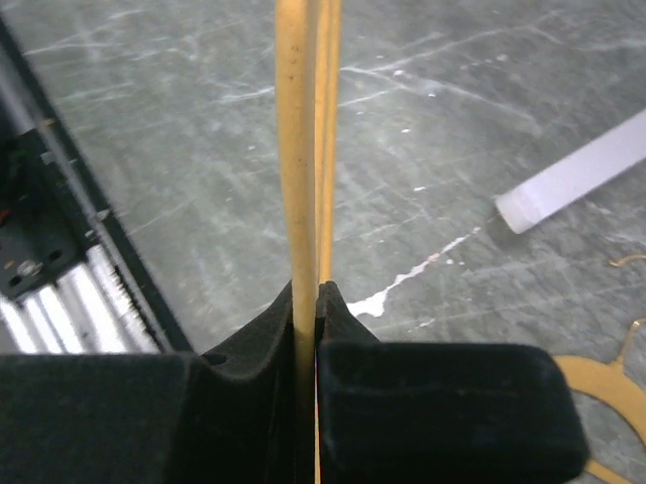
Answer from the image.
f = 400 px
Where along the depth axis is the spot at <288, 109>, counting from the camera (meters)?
Estimated at 0.073m.
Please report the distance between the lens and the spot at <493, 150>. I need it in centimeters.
Estimated at 30.3cm.
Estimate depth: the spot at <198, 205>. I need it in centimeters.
Maybe 30.9cm.
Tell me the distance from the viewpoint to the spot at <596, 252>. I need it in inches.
Approximately 11.4in.
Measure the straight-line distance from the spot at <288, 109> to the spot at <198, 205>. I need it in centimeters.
25.4cm
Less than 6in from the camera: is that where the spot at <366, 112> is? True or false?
False
